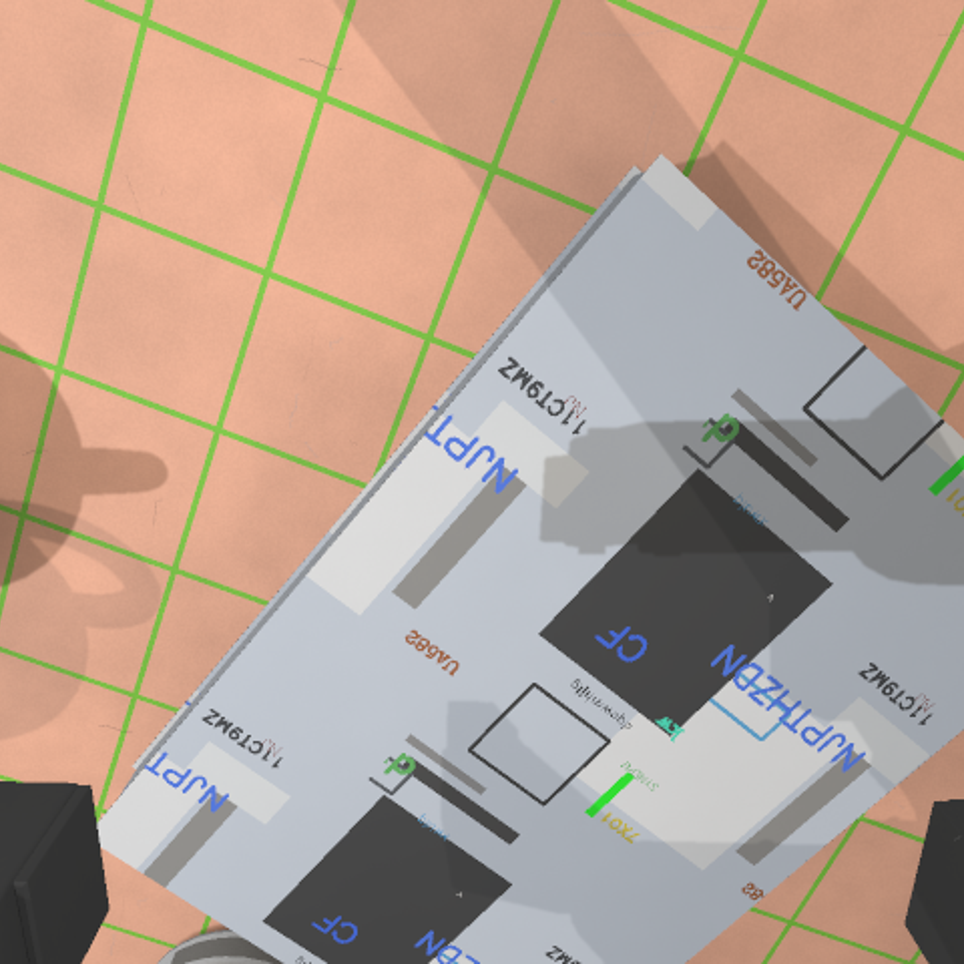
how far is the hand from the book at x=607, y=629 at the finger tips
About 11.7 cm

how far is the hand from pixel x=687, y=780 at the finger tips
About 14.3 cm

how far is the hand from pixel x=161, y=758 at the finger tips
About 15.8 cm

